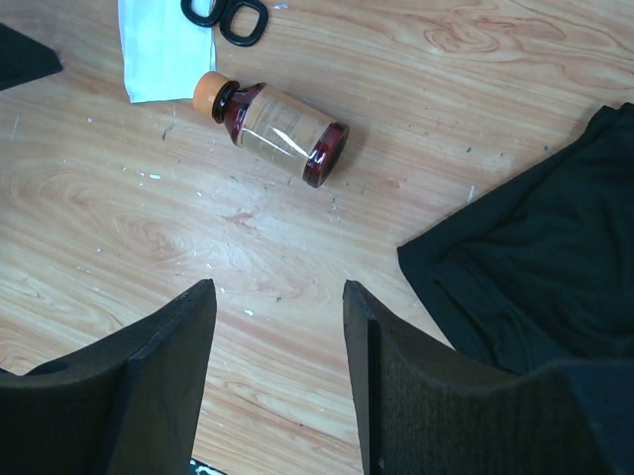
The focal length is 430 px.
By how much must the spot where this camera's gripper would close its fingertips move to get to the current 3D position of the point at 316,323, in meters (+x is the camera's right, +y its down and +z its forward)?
(0.013, 0.044, 0.164)

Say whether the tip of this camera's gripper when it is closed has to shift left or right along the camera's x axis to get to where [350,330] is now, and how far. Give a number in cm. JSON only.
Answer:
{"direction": "right", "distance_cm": 2.3}

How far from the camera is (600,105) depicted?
0.870ft

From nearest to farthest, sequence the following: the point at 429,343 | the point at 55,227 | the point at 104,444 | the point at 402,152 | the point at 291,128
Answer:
the point at 104,444 < the point at 429,343 < the point at 291,128 < the point at 402,152 < the point at 55,227

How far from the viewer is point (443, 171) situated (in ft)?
0.934

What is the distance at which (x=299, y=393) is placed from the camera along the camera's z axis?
32.1 cm

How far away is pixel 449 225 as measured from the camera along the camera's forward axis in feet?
0.905

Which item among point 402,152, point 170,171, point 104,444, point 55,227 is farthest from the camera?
point 55,227

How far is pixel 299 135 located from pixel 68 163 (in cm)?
20.3

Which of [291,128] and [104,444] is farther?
[291,128]

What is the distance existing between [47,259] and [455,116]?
336 millimetres

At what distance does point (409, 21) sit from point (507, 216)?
13.9cm

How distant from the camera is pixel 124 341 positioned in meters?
0.089

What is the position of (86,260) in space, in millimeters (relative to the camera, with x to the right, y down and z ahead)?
(-188, 19, 337)

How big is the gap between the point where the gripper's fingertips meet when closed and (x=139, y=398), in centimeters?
7.7

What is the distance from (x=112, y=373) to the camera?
0.225ft

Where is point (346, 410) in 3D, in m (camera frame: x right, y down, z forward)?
(0.021, 0.128, 0.317)

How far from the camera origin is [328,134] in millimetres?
253

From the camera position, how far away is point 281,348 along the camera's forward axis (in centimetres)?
31.9

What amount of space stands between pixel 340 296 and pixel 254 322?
6.9cm

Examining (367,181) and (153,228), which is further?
(153,228)

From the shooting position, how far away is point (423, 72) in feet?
0.915

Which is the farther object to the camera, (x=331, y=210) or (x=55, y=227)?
(x=55, y=227)

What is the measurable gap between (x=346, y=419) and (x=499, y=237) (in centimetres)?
17.2

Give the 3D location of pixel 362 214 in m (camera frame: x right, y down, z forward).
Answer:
(0.031, -0.016, 0.297)

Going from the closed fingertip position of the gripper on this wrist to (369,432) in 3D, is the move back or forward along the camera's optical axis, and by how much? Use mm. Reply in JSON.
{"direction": "back", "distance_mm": 56}

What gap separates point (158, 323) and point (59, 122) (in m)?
0.301
